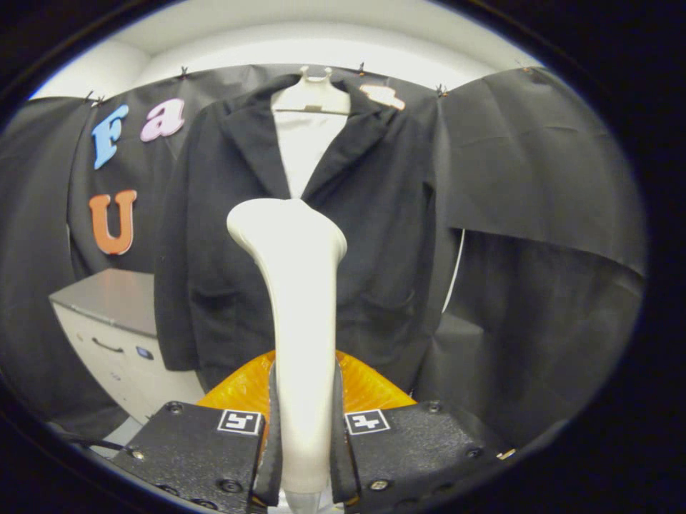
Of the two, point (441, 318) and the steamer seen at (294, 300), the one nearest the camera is the steamer seen at (294, 300).
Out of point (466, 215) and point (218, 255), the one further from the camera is point (466, 215).
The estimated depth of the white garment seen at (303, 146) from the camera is 11.6 inches.
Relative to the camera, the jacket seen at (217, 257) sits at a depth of 11.1 inches.
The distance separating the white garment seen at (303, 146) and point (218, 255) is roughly 8.6 inches.
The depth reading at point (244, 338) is 11.5 inches.
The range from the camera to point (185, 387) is 13.1 inches.
